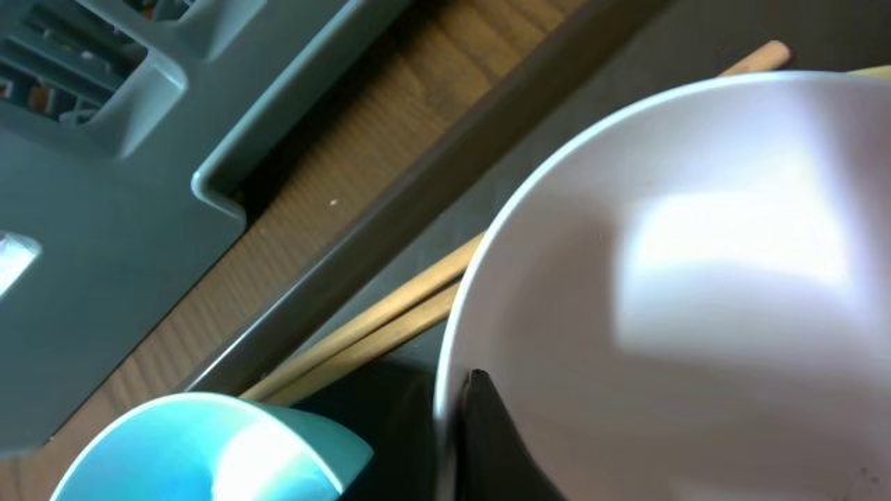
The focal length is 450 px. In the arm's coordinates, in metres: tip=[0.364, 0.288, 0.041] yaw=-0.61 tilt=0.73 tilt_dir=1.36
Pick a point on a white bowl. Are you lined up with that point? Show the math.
White bowl: at (670, 320)
Going straight down, the gripper lands at: (490, 396)
Offset right in the image ≈ 0.051 m
Offset up in the image ≈ 0.021 m
Image right, in the arm's axes = (cos(yaw), sin(yaw)) = (cos(-0.61), sin(-0.61)) = (0.820, -0.573)
Image up, in the arm's axes = (-sin(yaw), cos(yaw)) = (0.573, 0.820)
Move = offset right × image right + offset up × image up = 0.051 × (0.820, -0.573) + 0.021 × (0.573, 0.820) = (0.054, -0.012) m
Target = tip + move = (0.364, 0.288) + (0.054, -0.012) = (0.418, 0.276) m
Distance to move = √(0.054² + (-0.012)²) = 0.055 m
Lined up (within 0.02 m)? 0.055 ≥ 0.02, so no
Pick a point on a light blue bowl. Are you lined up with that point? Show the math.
Light blue bowl: at (199, 446)
Going straight down, the gripper lands at: (490, 396)
Offset right in the image ≈ -0.095 m
Offset up in the image ≈ -0.018 m
Image right, in the arm's axes = (cos(yaw), sin(yaw)) = (cos(-0.61), sin(-0.61)) = (0.820, -0.573)
Image up, in the arm's axes = (-sin(yaw), cos(yaw)) = (0.573, 0.820)
Move = offset right × image right + offset up × image up = -0.095 × (0.820, -0.573) + (-0.018) × (0.573, 0.820) = (-0.088, 0.040) m
Target = tip + move = (0.364, 0.288) + (-0.088, 0.040) = (0.276, 0.328) m
Distance to move = √((-0.088)² + 0.040²) = 0.097 m
Lined up (within 0.02 m)? 0.097 ≥ 0.02, so no
